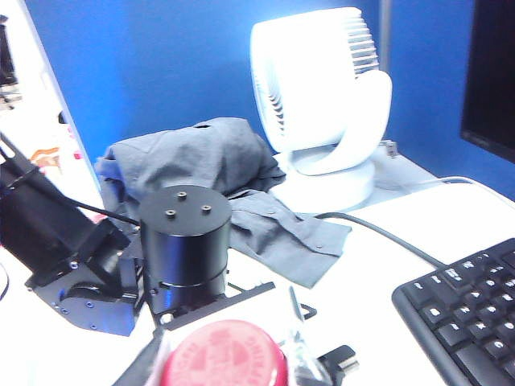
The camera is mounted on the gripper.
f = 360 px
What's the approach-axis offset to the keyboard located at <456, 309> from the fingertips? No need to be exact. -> 17 cm
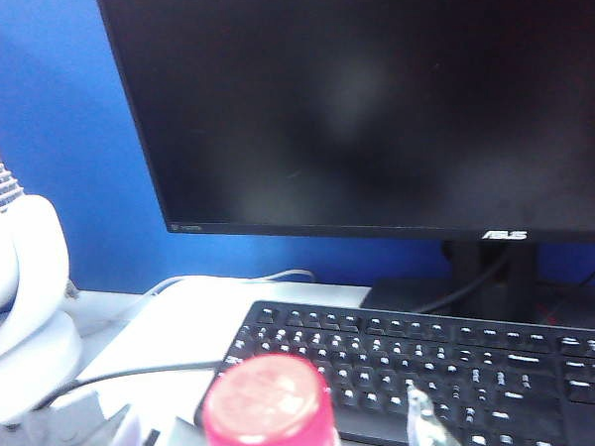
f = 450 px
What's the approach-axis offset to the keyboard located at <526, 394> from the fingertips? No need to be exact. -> 18 cm
